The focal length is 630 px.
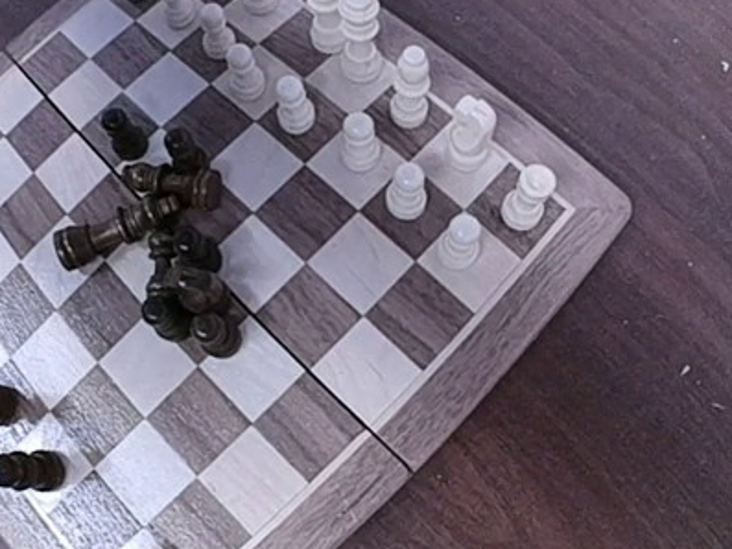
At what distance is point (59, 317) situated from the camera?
23.8 cm

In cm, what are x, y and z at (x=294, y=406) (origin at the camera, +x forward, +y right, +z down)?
(22.7, -2.6, 4.9)

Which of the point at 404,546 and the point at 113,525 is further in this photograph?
the point at 404,546

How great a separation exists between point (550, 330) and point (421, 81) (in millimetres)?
117

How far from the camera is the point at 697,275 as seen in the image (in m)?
0.266

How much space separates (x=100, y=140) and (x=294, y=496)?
0.174 m

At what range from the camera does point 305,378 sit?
0.755 ft

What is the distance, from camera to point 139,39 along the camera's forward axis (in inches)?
10.85

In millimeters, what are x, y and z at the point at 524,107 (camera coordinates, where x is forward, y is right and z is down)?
(290, 77, -80)

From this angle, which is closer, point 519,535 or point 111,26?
point 519,535

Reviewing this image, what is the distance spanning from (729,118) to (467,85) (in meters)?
0.151

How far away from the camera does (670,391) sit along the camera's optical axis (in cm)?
25.2

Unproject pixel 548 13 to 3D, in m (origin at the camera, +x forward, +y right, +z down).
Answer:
(0.306, 0.100, -0.138)

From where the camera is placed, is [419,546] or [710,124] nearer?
[419,546]

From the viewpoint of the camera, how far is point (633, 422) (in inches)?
9.78

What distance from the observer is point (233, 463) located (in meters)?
0.222

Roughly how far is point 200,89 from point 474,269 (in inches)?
5.67

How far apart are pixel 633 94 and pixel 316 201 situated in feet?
0.571

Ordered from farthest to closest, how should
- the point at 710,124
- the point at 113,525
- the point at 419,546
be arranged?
the point at 710,124 > the point at 419,546 > the point at 113,525

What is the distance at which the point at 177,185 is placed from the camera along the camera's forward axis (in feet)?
0.784

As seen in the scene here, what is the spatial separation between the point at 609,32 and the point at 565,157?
103 millimetres

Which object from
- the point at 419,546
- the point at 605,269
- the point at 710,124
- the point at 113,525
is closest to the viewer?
the point at 113,525

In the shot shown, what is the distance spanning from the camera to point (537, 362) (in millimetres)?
257
